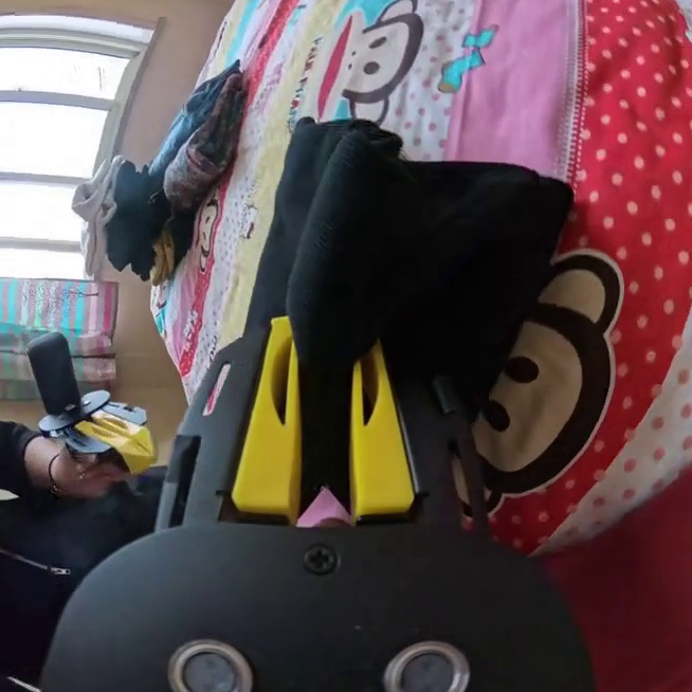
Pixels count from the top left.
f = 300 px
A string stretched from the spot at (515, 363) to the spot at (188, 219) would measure 81.4 cm.
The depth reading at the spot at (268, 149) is 39.8 cm.
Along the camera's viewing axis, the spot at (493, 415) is 19.9 cm out.
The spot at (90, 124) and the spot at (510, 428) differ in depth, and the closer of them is the spot at (510, 428).
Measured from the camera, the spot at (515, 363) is 18.7 cm away.
